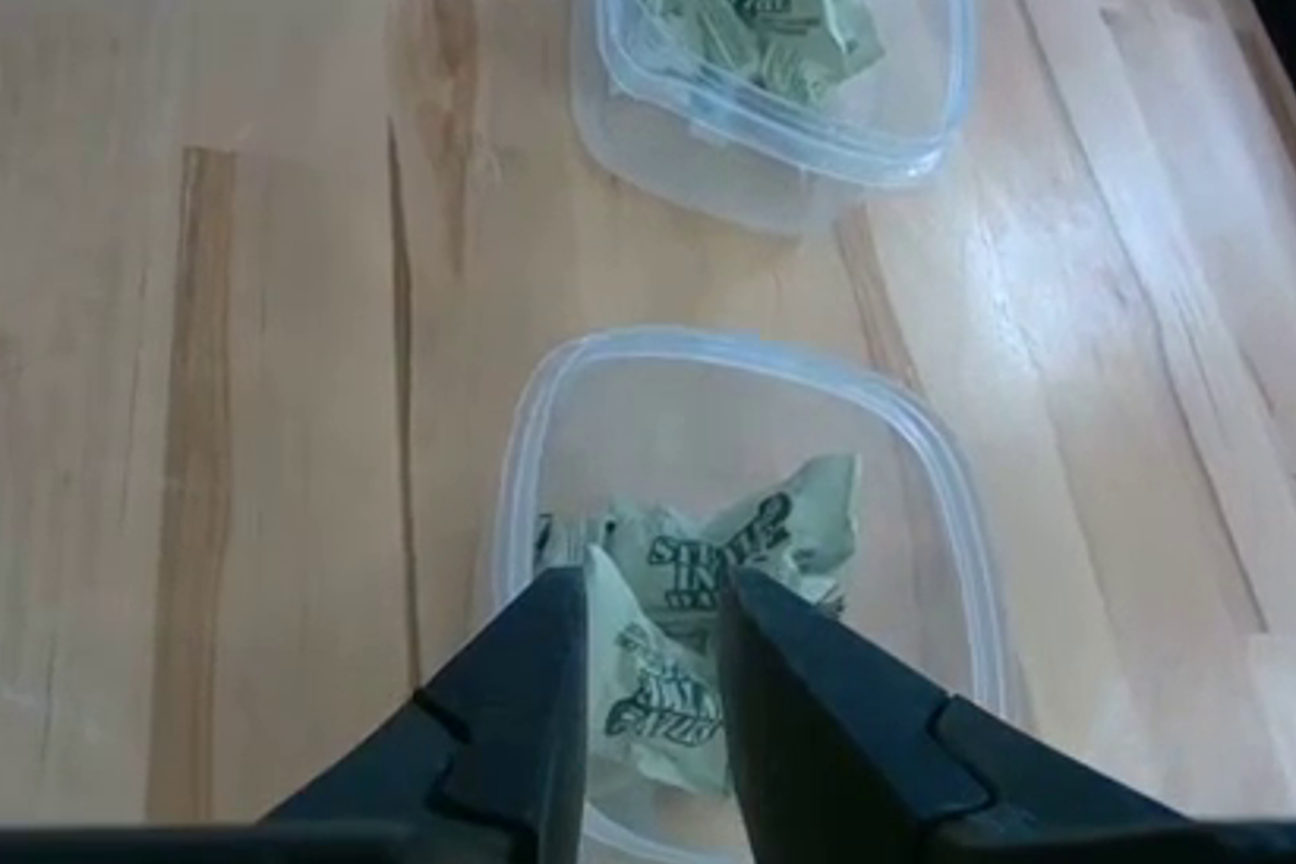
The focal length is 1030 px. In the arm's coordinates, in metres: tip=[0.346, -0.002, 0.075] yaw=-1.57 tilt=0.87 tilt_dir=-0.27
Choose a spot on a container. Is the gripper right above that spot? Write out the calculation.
Container: at (679, 417)
Going straight down, the gripper lands at: (486, 759)
Gap right in the picture: about 0.037 m
Gap up in the picture: about 0.071 m
Picture right, in the arm's axes = (cos(yaw), sin(yaw)) = (cos(-1.57), sin(-1.57)) = (0.001, -1.000)
Picture up, in the arm's axes = (-sin(yaw), cos(yaw)) = (1.000, 0.001)
Move = gap right * picture right + gap up * picture up = 0.037 * (0.001, -1.000) + 0.071 * (1.000, 0.001) = (0.071, -0.037) m
Goal = tip + move = (0.346, -0.002) + (0.071, -0.037) = (0.417, -0.039) m
Length of the move = sqrt(0.071^2 + (-0.037)^2) = 0.080 m
Lined up (within 0.02 m)? 0.080 >= 0.02, so no
